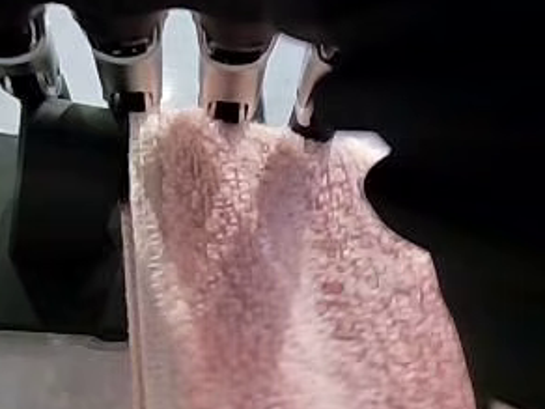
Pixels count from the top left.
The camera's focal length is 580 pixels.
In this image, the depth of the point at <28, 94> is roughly 157 millimetres.
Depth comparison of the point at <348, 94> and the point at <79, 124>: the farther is the point at <79, 124>.
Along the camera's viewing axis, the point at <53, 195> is 176 millimetres out.
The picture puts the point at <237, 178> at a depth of 182 millimetres.
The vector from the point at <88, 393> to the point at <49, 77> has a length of 104 millimetres.
